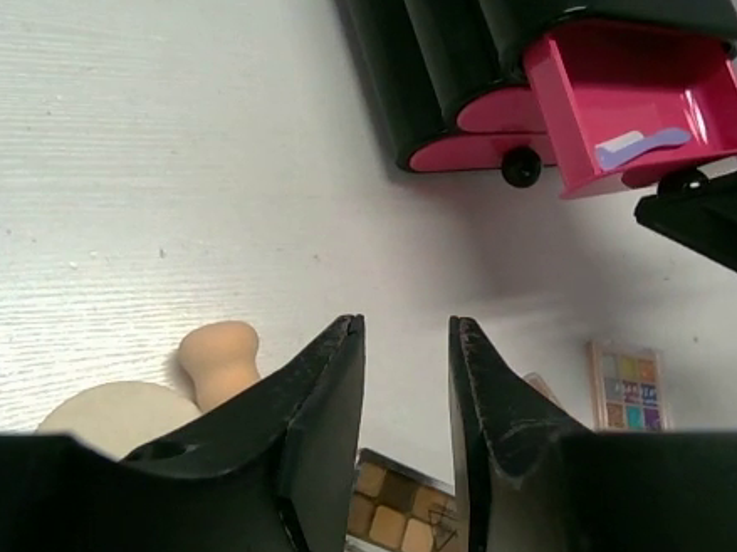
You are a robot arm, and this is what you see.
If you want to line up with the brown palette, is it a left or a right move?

left

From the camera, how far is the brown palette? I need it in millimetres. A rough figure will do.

371

